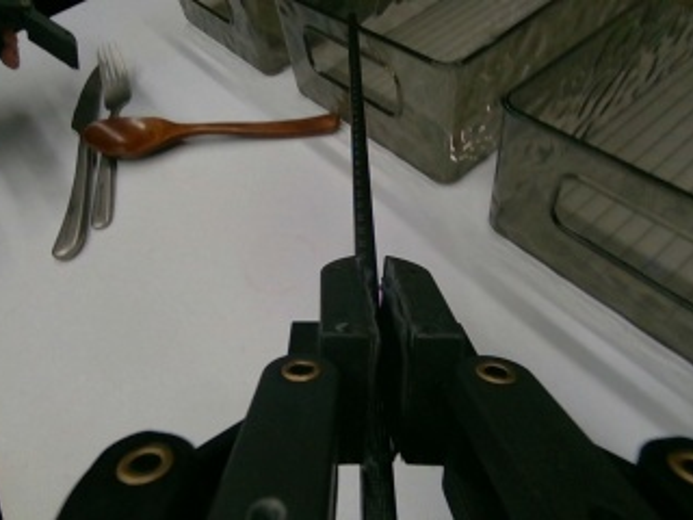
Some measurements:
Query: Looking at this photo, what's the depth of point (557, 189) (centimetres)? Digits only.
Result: 19.5
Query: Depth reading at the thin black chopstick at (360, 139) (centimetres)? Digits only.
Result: 16.7
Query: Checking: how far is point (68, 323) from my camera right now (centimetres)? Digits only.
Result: 25.5
